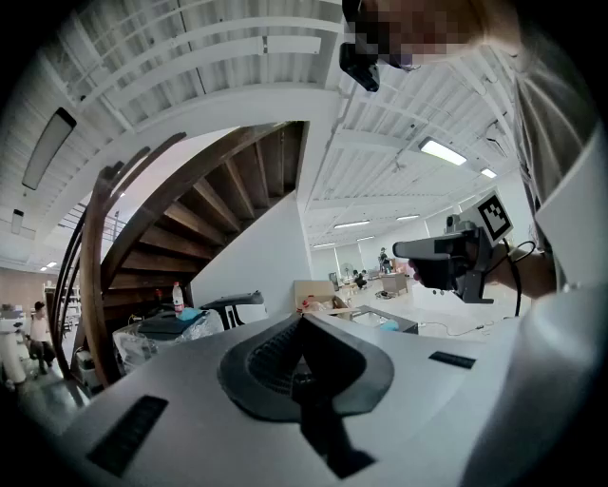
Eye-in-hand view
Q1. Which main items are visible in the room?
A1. A staircase, a cardboard box, a bottle, ceiling lights, a handheld black device and people

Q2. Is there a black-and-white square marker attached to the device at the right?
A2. Yes, there is.

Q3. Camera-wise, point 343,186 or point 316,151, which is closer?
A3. Point 316,151.

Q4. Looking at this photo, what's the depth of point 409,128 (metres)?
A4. Around 1.26 m.

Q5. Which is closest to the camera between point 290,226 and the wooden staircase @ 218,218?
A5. The wooden staircase @ 218,218.

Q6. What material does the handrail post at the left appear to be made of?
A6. Brown wood

